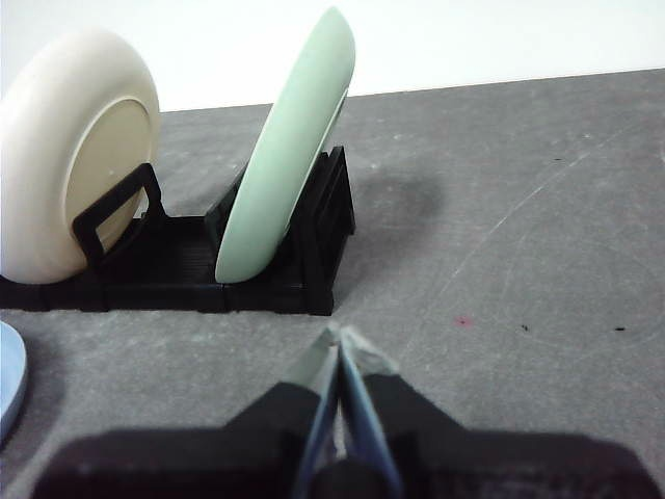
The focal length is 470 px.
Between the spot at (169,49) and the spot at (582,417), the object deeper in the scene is the spot at (169,49).
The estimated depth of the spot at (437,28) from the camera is 688 mm.
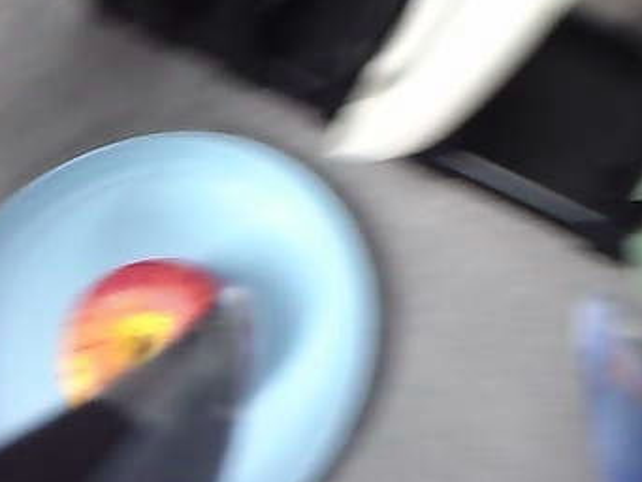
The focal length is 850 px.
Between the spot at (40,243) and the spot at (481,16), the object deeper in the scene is the spot at (40,243).
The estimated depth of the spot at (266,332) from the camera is 409 mm.
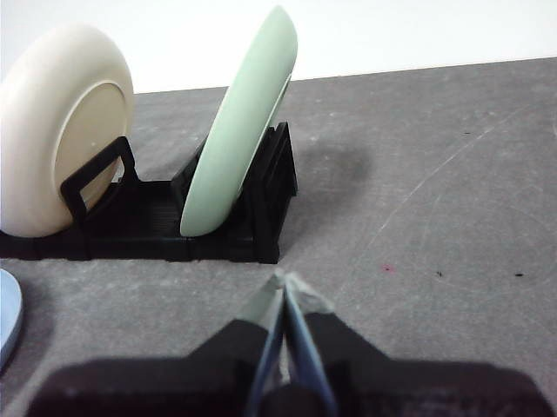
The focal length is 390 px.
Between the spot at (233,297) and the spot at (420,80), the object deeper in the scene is the spot at (420,80).
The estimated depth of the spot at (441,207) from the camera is 360 mm.
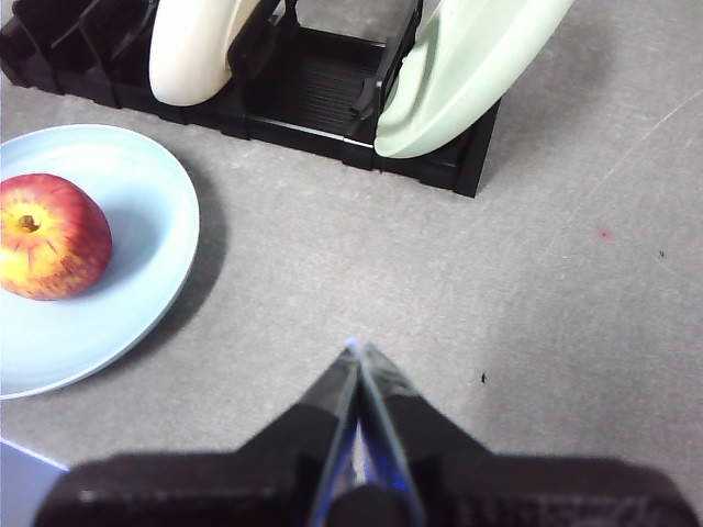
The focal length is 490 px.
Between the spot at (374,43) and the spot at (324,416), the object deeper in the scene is the spot at (374,43).
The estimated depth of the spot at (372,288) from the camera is 326 mm.
